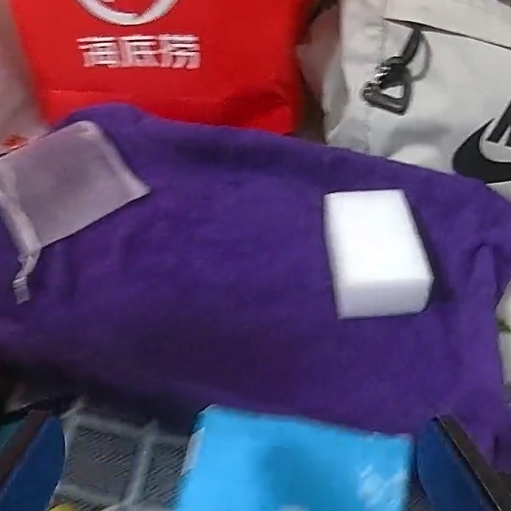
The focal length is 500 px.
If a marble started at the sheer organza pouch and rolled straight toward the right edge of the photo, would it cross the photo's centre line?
Yes.
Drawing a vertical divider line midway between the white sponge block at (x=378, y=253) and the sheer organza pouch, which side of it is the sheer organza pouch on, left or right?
Left.
